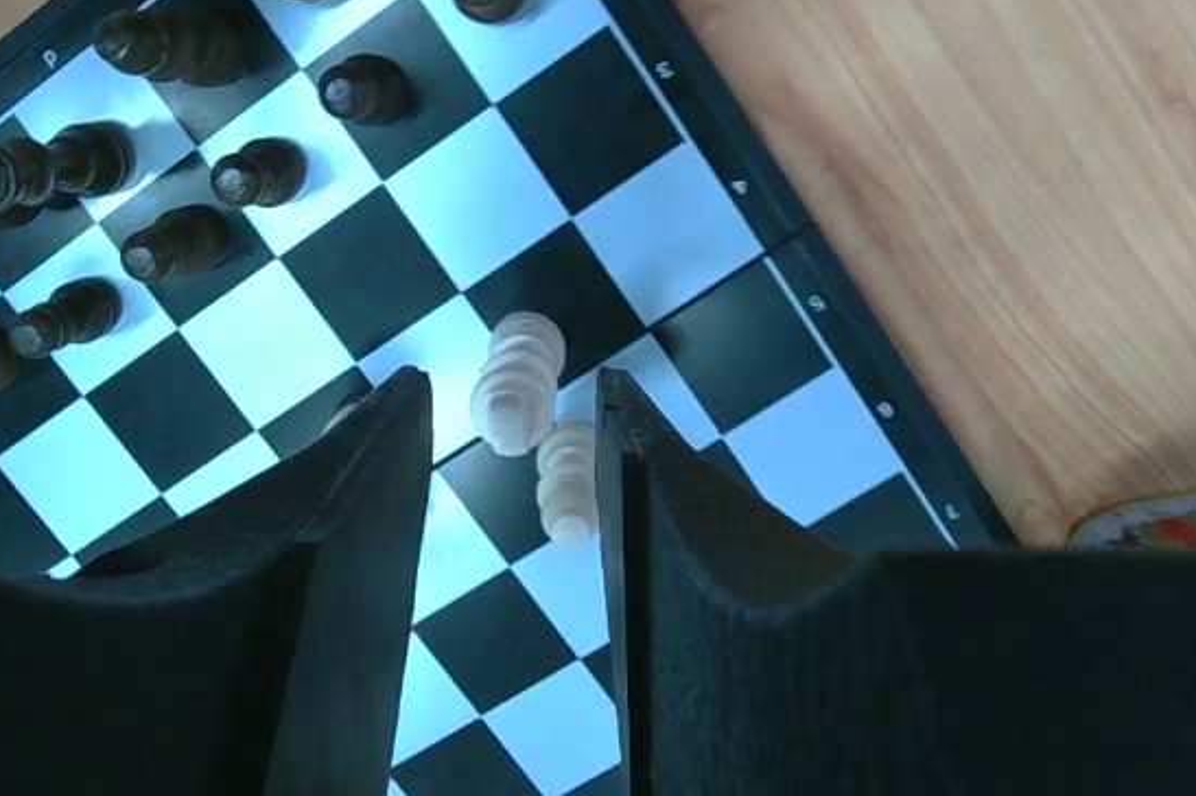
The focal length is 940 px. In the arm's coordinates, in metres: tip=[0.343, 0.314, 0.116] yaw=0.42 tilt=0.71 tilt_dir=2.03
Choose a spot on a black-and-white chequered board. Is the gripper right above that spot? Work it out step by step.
Black-and-white chequered board: pixel (573, 195)
Spot straight below the gripper: (534, 300)
Error right in the image ≈ 0.009 m
Error up in the image ≈ 0.025 m
Image right, in the arm's axes = (cos(yaw), sin(yaw)) = (cos(0.42), sin(0.42)) = (0.913, 0.408)
Image up, in the arm's axes = (-sin(yaw), cos(yaw)) = (-0.408, 0.913)
Move = error right × image right + error up × image up = 0.009 × (0.913, 0.408) + 0.025 × (-0.408, 0.913) = (-0.002, 0.026) m
Target = tip + move = (0.343, 0.314) + (-0.002, 0.026) = (0.341, 0.340) m
Length of the move = √((-0.002)² + 0.026²) = 0.026 m
Lined up (within 0.02 m)? 0.026 ≥ 0.02, so no
